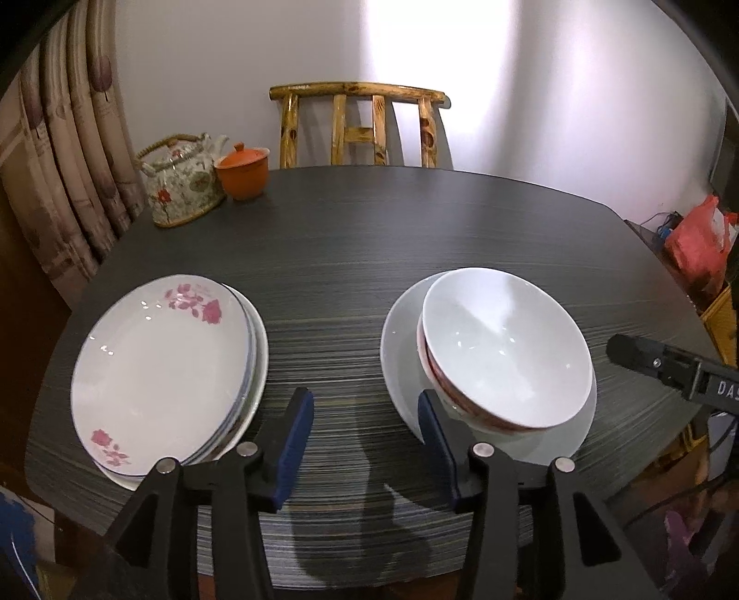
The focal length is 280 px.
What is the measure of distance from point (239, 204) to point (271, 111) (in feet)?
1.194

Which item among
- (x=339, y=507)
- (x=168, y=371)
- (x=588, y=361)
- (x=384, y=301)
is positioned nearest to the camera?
(x=588, y=361)

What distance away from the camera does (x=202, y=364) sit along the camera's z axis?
0.194m

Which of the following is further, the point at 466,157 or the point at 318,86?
the point at 466,157

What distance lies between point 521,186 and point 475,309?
1.723 ft

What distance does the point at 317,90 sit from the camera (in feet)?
1.586

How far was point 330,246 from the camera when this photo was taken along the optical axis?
31.3 centimetres

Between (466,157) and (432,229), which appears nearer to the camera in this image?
(432,229)

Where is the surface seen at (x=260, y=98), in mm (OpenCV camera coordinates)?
(-254, -539, 501)

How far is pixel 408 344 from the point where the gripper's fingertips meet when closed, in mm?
42

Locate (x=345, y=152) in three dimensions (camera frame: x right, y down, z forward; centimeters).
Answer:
(-4.6, -41.0, 61.3)

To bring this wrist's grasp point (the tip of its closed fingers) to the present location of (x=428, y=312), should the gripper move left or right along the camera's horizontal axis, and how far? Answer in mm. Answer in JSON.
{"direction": "right", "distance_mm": 34}

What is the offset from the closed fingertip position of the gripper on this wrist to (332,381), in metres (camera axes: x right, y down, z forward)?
(-0.023, 0.012, 0.075)

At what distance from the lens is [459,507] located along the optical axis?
2.41 inches

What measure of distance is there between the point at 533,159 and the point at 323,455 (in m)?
0.894

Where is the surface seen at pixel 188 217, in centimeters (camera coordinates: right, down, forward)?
(-26.6, -15.4, 35.0)

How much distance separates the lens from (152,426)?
157mm

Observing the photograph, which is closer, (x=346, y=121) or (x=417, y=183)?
(x=417, y=183)

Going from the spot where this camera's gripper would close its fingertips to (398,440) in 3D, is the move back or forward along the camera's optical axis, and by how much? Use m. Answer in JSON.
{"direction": "forward", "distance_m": 0.048}

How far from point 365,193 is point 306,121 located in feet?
1.187

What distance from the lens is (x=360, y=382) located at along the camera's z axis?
206 mm

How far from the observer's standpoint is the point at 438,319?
0.152 m

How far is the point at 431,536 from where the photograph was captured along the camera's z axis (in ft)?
0.440

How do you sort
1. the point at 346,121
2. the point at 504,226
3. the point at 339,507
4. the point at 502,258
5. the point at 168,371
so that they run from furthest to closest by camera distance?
the point at 346,121 > the point at 504,226 > the point at 502,258 > the point at 168,371 > the point at 339,507

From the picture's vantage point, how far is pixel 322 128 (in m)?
0.586

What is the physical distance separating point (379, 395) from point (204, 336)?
0.146 meters

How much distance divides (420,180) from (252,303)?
0.377 meters
